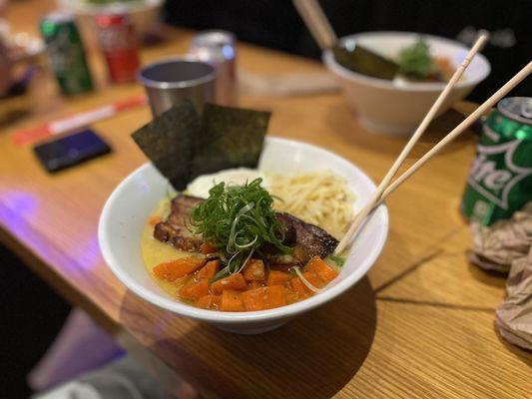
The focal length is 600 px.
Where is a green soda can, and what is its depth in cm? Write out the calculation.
Location: (66, 52)
Opposite edges: (53, 12), (79, 92)
Size in the image = √((79 - 53)² + (92 - 12)²) = 84 px
True size ≈ 11.3 cm
Distance = focal length × true size / size in the image = 600 × 11.3 / 84 = 80.7 cm
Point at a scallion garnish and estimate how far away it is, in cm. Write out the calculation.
Location: (239, 223)
Opposite edges: (204, 200), (289, 252)
Size in the image = √((289 - 204)² + (252 - 200)²) = 100 px
True size ≈ 7.4 cm
Distance = focal length × true size / size in the image = 600 × 7.4 / 100 = 44.4 cm
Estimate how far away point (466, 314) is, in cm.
47.3
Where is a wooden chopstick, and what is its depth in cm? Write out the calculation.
Location: (408, 146)
Opposite edges: (336, 253), (484, 34)
Size in the image = √((484 - 336)² + (253 - 34)²) = 264 px
True size ≈ 19.4 cm
Distance = focal length × true size / size in the image = 600 × 19.4 / 264 = 44.1 cm
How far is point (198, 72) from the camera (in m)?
0.66
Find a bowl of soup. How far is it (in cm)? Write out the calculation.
Location: (261, 272)
Opposite edges: (103, 254), (386, 222)
Size in the image = √((386 - 103)² + (254 - 222)²) = 285 px
True size ≈ 21.4 cm
Distance = focal length × true size / size in the image = 600 × 21.4 / 285 = 45.1 cm
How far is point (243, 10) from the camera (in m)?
1.13
